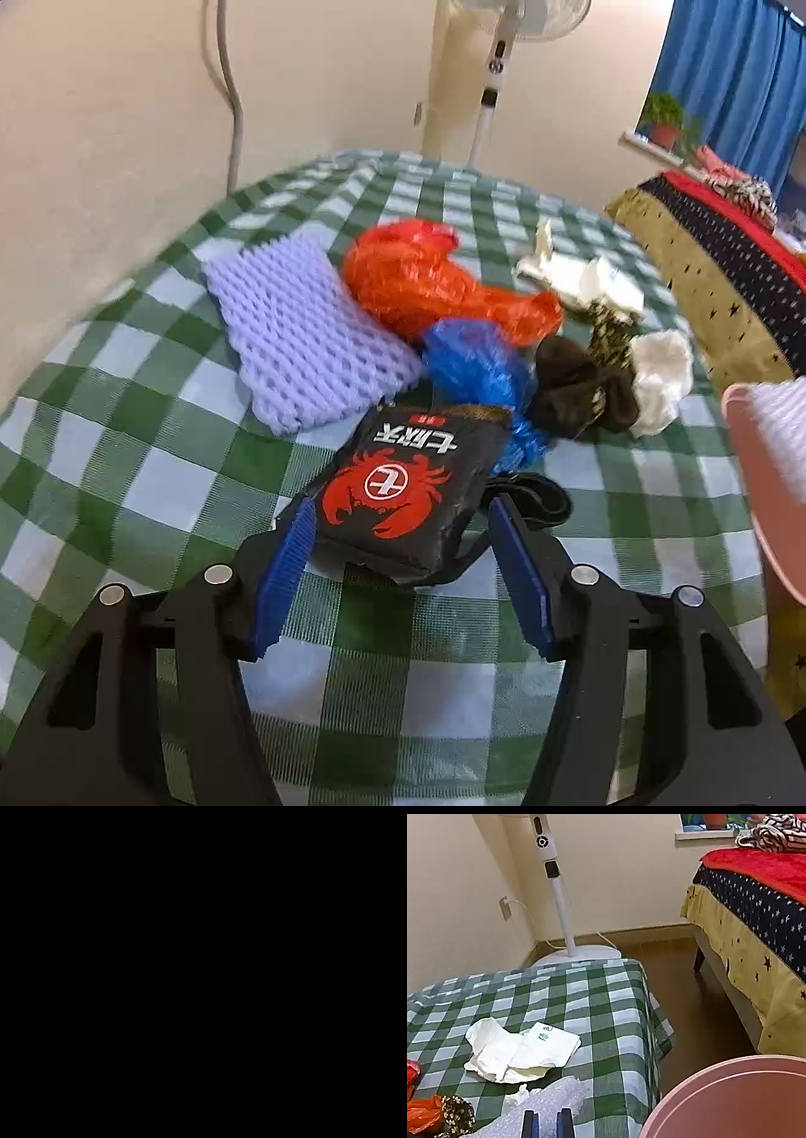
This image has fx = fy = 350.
Give me the depth of pixel (610, 1049). Use centimetres. -> 35.6
Which is the more faraway one, pixel (419, 858) or pixel (755, 935)? -> pixel (419, 858)
What is the depth value of pixel (749, 826), in centimetres? -> 163.8
Quick one: depth of pixel (646, 1065), in centimetres? -> 34.4
